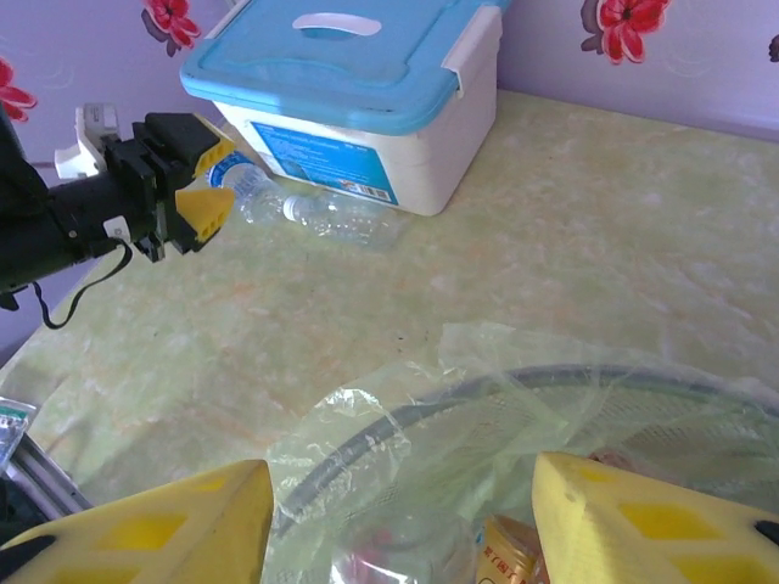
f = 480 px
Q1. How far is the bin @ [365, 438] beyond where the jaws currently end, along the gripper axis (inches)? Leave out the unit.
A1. 2.6

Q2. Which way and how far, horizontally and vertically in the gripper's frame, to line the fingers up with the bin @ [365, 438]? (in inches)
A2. left: 0.5, down: 1.9

